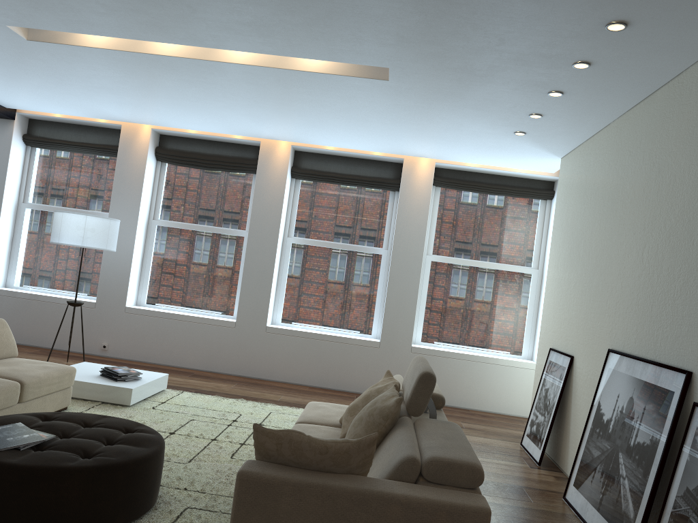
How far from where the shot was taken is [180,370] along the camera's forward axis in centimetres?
748

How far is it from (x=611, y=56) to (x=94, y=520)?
392 cm

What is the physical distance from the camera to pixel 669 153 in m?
3.93

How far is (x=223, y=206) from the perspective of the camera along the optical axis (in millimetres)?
8106

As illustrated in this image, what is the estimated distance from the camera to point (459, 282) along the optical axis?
25.8ft

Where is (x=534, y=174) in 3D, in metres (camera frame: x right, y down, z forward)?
(2.31, -1.08, 7.53)

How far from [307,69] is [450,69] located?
1.17 m

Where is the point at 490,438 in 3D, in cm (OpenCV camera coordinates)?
(142, 178, 607)

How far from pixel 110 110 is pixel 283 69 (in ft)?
10.5

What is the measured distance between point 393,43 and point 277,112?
238 cm

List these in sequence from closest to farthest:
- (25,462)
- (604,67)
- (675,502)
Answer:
(25,462) → (675,502) → (604,67)

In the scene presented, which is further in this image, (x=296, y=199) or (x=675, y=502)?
(x=296, y=199)

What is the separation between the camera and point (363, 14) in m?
3.67

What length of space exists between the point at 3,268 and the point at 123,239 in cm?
180

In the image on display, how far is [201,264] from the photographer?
805cm

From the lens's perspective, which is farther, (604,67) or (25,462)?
(604,67)

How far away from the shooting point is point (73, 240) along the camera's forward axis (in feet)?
21.5

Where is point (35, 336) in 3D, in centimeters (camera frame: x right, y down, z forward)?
(-405, 97, 780)

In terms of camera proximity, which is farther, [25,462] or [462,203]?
[462,203]

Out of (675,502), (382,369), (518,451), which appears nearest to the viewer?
(675,502)

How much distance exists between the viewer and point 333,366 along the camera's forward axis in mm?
7572

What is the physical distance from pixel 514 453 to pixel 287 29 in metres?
4.16

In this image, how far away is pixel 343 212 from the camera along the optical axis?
8.01m
